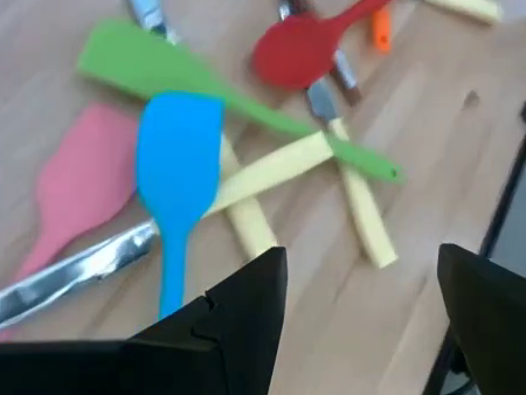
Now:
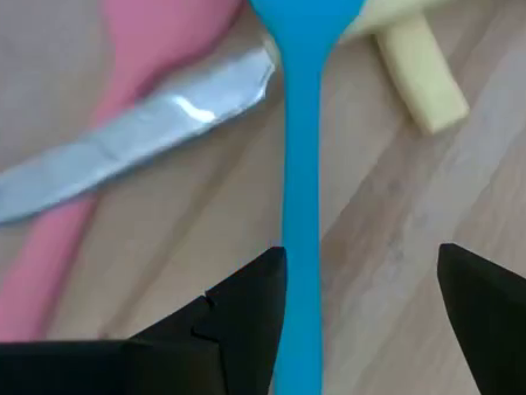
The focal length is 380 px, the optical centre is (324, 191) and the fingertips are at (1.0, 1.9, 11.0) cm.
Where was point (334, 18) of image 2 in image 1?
[197, 204]
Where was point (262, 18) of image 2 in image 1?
[146, 206]
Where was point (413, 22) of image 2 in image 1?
[248, 202]
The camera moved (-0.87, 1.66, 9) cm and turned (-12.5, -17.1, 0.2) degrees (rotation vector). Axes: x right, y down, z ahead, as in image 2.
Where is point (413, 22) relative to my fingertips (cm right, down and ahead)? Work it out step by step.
In image 1: (248, 202)
Lens distortion: small
Without the rotation = (248, 202) rotated by (12.5, 17.1, -0.2) degrees = (363, 118)
Disparity in y = 118 - 22 = 96 px
Pixels from centre = 118 - 191 = -73 px
Depth = (focal length * move down - pixels from centre * move ahead) / disparity = (380 * 1.66 - (-73) * 9) / 96 = (630.8 - (-657)) / 96 = 1287.8 / 96 = 13.4 cm
Right of the camera = (x - centre x) * depth / focal length = (413 - 324) * 13.4 / 380 = 3.1 cm
Down from the camera = (y - centre y) * depth / focal length = (22 - 191) * 13.4 / 380 = -6.0 cm
Offset = (right, down, depth) - fingertips = (3.1, -6.0, 13.4) - (1.0, 1.9, 11.0) = (2.1, -7.9, 2.4) cm
Would the fingertips close on that exact spot? no
